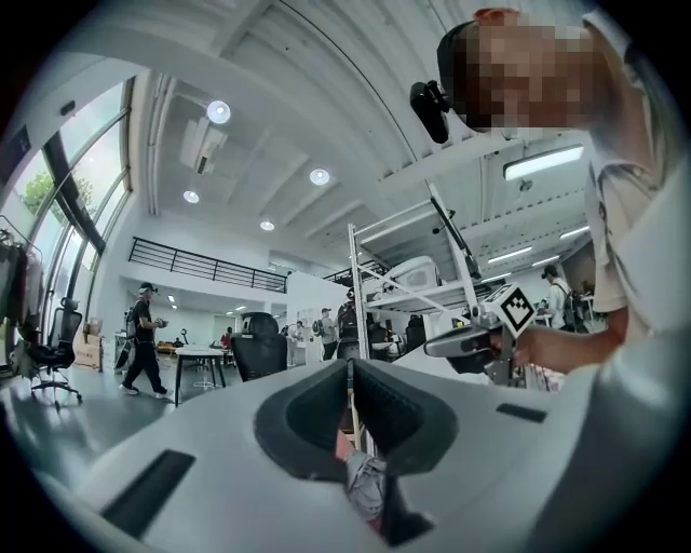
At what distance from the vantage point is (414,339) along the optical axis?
9.811 feet

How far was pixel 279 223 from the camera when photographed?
287.23 inches

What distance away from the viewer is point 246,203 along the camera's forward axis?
569.9 cm

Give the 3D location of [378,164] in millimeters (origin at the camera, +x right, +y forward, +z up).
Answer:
(344, 1554, 1224)

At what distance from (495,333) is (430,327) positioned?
2484 millimetres

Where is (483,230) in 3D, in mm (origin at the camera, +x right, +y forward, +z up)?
(2659, 2570, 903)

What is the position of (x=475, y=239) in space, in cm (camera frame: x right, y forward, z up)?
(295.5, 312.2, 86.3)

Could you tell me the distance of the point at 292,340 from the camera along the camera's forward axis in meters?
4.889

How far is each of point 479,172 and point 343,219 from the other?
626.2 cm

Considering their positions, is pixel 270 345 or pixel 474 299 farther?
pixel 270 345

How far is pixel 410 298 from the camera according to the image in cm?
82.8

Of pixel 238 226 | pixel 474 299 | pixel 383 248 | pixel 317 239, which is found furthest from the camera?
pixel 317 239

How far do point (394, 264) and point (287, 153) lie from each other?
4941 millimetres

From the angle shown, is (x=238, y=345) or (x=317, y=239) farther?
(x=317, y=239)

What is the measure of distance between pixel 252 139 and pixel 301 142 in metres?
4.374

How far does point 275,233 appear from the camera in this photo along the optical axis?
732.0 centimetres

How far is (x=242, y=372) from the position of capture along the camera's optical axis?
1.004m

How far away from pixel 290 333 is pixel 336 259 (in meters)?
6.094

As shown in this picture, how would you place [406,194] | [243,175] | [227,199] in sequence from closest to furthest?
[406,194] → [243,175] → [227,199]

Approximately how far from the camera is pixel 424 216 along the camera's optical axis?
2.762 feet

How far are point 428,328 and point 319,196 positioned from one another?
234.59 inches

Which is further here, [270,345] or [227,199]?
[227,199]

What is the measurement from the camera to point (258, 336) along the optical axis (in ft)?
3.196
